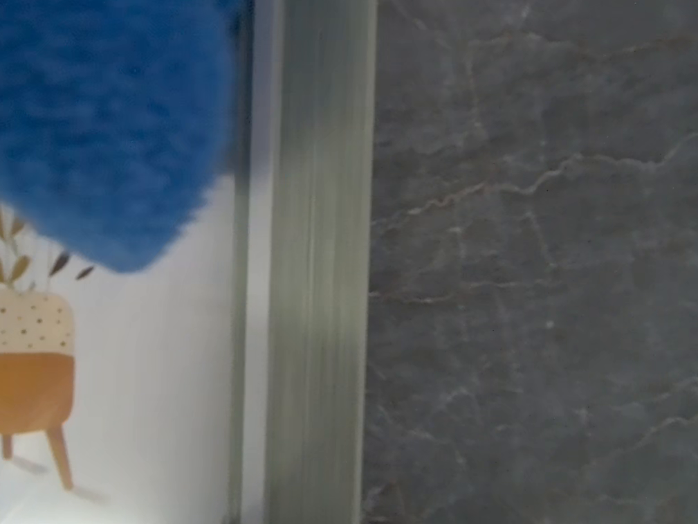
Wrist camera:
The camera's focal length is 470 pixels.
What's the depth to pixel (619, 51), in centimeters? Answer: 11.6
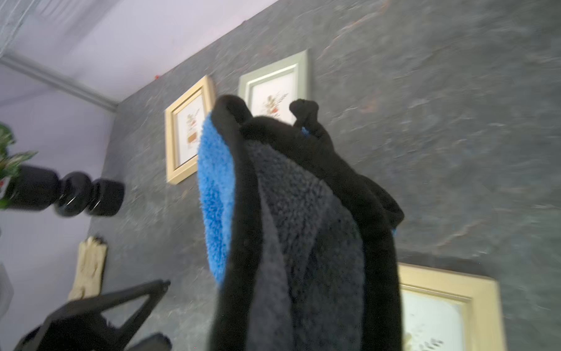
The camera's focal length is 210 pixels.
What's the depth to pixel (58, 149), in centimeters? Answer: 63.2
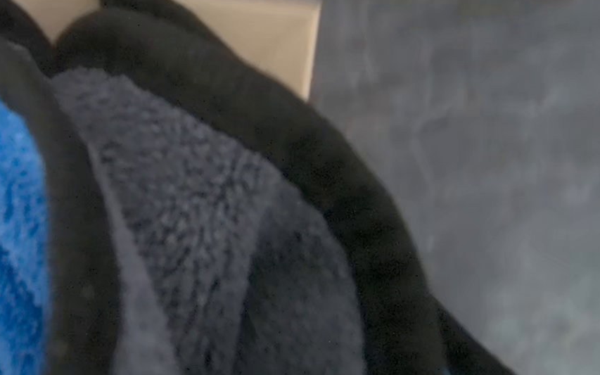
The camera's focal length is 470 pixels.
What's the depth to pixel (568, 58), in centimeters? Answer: 12.6
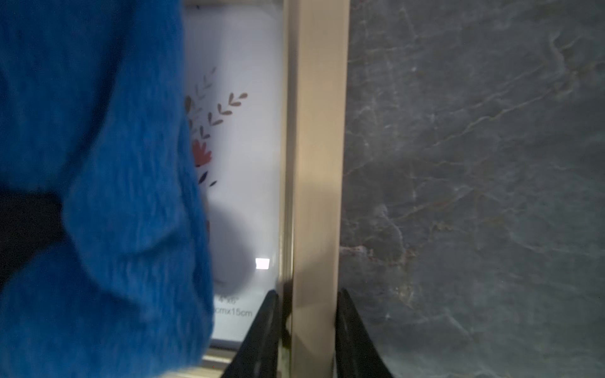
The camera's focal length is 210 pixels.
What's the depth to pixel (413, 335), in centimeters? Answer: 9.8
